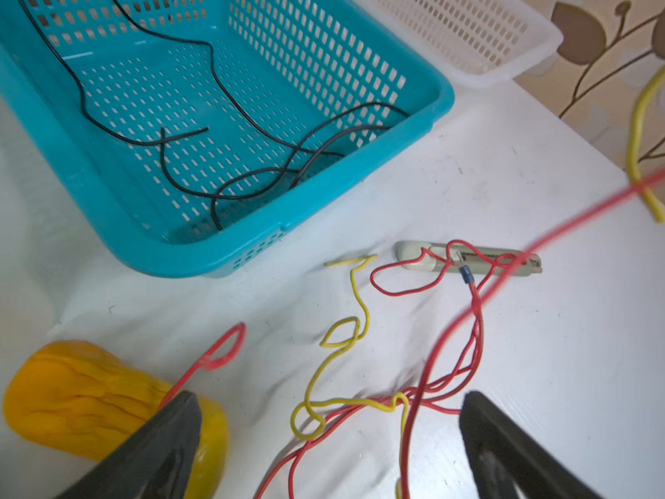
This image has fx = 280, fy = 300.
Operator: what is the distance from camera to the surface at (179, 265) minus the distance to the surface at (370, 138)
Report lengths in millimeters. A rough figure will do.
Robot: -180 millimetres.
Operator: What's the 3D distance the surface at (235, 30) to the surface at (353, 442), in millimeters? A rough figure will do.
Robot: 431 millimetres.
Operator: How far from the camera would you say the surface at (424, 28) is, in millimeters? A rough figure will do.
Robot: 452 millimetres.
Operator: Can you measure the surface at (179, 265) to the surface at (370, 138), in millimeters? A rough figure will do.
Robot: 237 millimetres.
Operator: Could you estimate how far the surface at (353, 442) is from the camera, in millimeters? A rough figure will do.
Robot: 191 millimetres.
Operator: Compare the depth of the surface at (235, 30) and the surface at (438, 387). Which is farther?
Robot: The surface at (235, 30).
